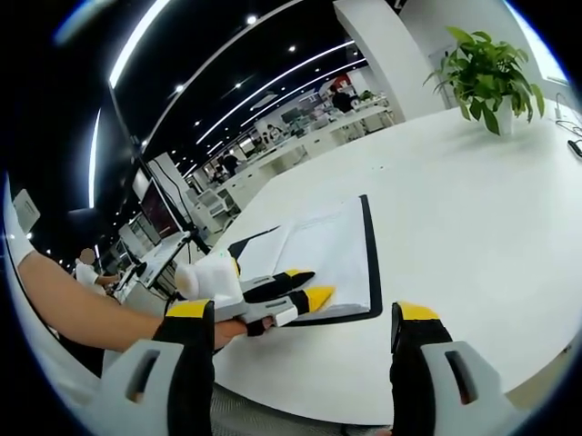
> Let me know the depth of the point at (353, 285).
The point at (353, 285) sits about 24.7 cm away.
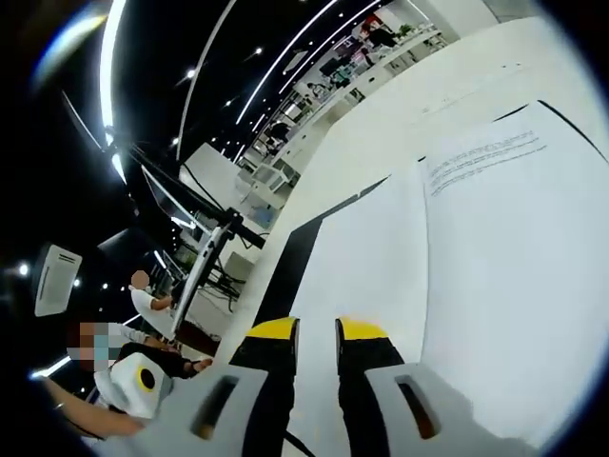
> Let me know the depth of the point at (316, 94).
The point at (316, 94) sits about 481.6 cm away.
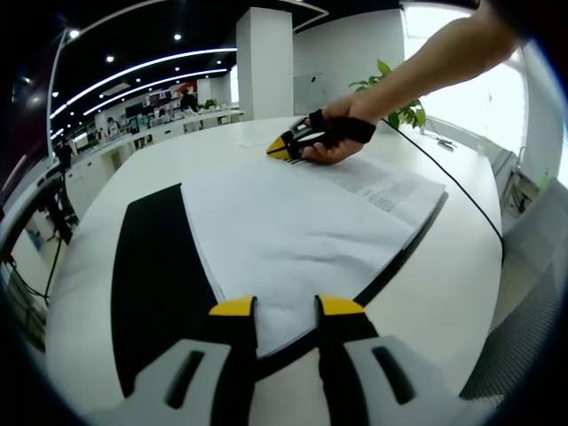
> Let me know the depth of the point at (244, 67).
The point at (244, 67) sits about 223.3 cm away.
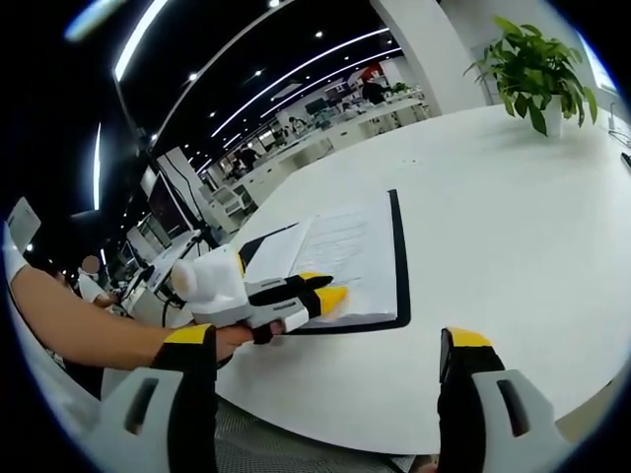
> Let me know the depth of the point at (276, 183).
The point at (276, 183) sits about 271.8 cm away.
